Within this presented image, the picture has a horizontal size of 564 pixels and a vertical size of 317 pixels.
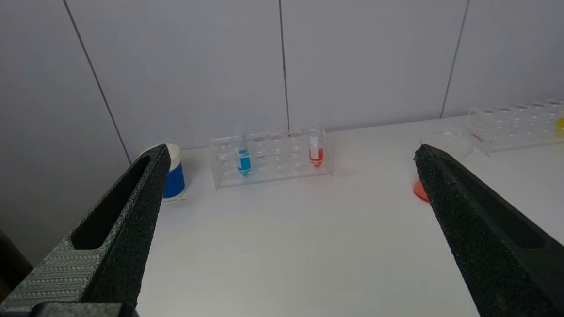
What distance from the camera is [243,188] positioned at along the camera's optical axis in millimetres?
622

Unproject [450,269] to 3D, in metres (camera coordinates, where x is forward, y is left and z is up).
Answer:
(0.438, -0.233, -0.154)

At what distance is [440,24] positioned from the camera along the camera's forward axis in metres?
0.685

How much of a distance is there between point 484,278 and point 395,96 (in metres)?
0.744

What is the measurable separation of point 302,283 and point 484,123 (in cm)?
53.0

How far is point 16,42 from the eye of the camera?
59.7cm

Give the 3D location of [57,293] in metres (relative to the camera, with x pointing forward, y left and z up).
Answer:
(0.062, 0.046, -0.028)

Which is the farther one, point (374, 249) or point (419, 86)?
point (419, 86)

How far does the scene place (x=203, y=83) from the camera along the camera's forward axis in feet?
2.260

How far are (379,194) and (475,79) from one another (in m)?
0.430

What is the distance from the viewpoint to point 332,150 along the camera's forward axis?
0.708 metres

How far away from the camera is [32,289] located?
62 mm

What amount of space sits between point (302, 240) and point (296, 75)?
378 millimetres

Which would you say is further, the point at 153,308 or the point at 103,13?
the point at 103,13

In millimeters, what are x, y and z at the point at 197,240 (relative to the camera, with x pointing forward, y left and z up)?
(513, 142, -137)

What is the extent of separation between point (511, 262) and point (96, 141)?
0.842 meters

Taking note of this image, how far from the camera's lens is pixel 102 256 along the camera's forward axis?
0.232 feet

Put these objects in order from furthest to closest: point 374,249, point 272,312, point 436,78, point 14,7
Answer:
point 436,78 > point 14,7 > point 374,249 > point 272,312

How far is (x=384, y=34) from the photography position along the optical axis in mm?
681

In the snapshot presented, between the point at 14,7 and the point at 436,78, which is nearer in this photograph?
the point at 14,7

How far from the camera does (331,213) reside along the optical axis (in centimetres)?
54.3

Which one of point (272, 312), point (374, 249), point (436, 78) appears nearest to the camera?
point (272, 312)

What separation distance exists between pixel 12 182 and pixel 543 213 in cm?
115.0
